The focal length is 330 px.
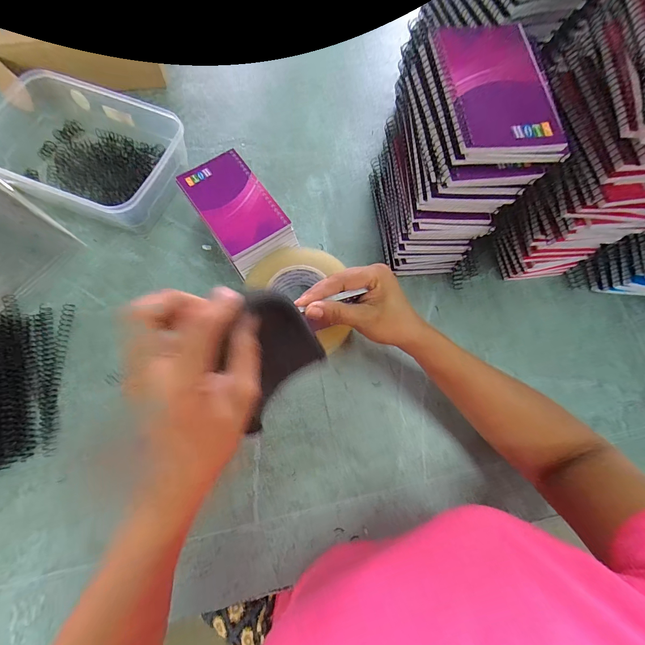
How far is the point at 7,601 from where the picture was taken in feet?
1.02

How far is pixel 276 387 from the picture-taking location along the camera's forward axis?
10.52 inches

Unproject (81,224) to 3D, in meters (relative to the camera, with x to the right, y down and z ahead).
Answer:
(-0.332, -0.135, 0.448)

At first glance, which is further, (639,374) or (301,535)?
(639,374)

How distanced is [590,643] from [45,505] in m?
0.46

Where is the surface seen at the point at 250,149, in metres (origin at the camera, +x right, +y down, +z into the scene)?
(-0.109, -0.263, 0.495)

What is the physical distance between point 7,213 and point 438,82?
0.56 meters

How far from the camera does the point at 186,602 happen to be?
318 mm

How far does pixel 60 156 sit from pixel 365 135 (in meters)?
0.45

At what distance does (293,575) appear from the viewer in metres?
0.33

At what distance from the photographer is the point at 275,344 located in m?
0.25

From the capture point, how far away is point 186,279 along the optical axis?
425 mm

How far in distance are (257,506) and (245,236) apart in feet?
0.97

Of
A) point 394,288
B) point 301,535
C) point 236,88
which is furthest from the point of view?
point 236,88

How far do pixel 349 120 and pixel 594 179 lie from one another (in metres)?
0.37

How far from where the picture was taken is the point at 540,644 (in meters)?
0.16

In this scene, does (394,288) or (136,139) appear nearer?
(394,288)

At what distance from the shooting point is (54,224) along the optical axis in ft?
1.46

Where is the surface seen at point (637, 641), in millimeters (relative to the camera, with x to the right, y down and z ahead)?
(143, 145, 148)

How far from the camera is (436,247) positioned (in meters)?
0.39

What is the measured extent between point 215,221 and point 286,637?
1.208ft

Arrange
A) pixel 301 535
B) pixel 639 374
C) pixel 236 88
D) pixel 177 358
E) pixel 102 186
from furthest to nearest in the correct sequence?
1. pixel 236 88
2. pixel 102 186
3. pixel 639 374
4. pixel 301 535
5. pixel 177 358

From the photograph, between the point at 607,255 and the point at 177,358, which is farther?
the point at 607,255
